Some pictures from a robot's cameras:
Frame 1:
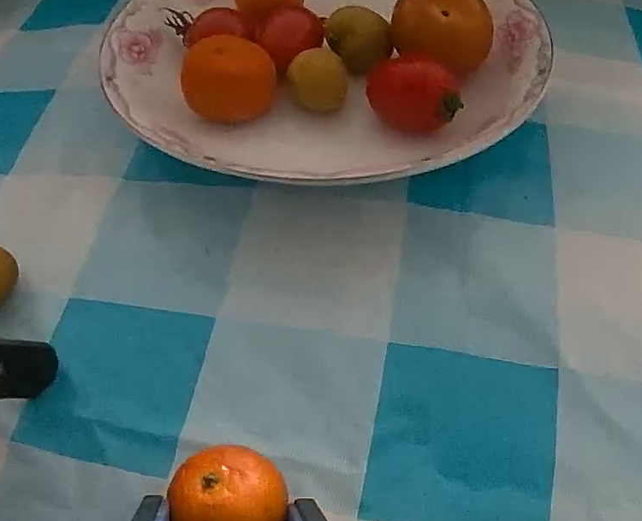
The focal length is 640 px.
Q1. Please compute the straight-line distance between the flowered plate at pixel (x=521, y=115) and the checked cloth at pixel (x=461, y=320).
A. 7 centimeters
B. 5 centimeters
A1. A.

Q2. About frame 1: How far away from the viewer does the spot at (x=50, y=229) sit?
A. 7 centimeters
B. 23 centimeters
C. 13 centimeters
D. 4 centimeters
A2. B.

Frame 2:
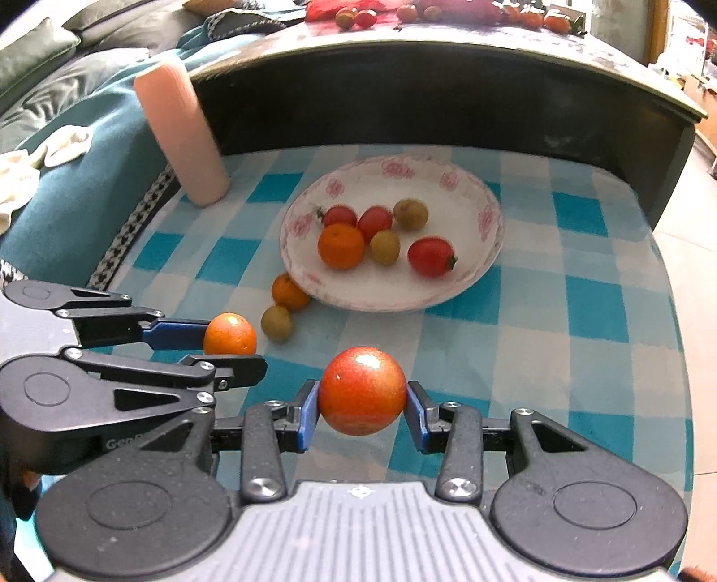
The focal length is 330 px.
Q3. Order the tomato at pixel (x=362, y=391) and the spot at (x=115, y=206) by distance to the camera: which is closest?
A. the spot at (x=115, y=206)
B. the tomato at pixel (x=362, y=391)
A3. B.

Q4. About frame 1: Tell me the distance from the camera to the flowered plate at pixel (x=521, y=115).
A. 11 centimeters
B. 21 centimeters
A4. B.

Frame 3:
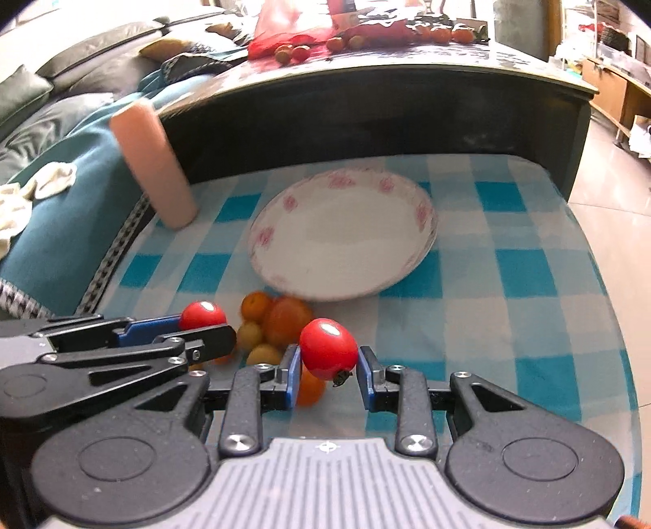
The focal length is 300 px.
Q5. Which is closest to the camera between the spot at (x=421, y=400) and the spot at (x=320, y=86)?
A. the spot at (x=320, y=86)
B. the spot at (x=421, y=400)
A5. B.

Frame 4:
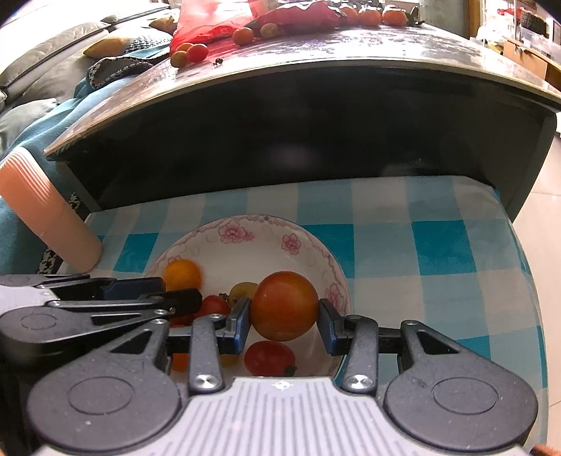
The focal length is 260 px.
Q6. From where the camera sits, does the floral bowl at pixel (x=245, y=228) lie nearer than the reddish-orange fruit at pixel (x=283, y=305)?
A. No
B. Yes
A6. A.

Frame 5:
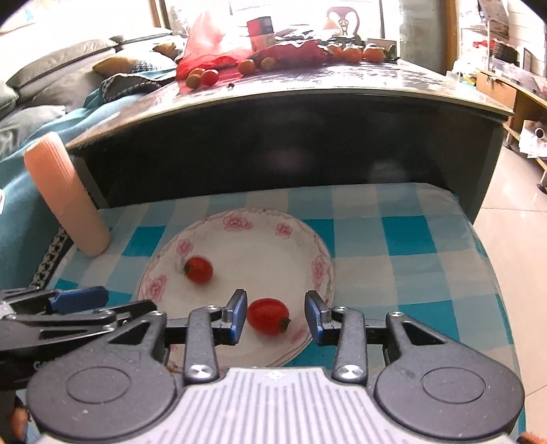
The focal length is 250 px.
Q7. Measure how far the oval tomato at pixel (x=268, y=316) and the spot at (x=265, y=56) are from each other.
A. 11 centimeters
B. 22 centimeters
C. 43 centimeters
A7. C.

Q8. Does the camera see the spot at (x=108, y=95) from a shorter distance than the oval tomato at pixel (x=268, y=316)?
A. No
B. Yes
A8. A.

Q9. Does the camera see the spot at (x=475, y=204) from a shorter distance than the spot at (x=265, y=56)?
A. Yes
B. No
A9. A.

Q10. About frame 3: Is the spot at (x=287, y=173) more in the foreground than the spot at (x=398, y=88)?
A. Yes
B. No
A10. B.

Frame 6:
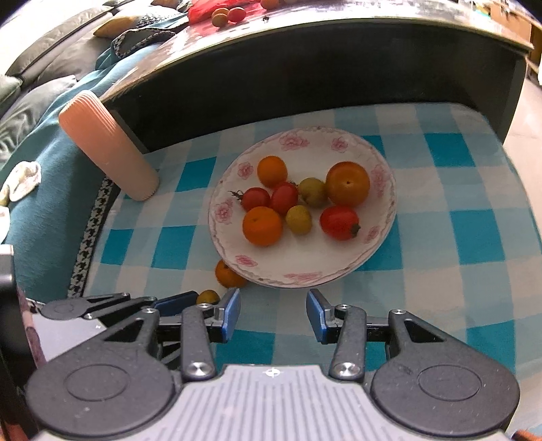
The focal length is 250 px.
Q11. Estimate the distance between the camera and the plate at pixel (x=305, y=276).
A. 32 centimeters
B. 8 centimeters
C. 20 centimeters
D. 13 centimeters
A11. C.

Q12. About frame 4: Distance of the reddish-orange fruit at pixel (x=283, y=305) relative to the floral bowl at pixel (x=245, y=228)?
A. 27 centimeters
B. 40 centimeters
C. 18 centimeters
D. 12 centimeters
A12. D.

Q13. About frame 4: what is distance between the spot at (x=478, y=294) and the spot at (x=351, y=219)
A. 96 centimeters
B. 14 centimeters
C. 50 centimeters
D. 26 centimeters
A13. B.

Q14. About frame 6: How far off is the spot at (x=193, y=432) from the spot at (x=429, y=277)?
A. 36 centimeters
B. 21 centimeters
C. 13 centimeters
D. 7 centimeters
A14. B.

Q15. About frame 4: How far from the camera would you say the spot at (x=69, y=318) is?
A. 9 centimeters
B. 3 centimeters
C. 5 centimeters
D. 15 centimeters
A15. A.

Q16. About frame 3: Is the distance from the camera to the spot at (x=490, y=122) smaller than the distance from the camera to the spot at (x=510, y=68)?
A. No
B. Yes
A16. A.

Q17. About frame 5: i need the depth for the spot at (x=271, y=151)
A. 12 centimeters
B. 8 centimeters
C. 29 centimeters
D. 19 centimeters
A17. C.

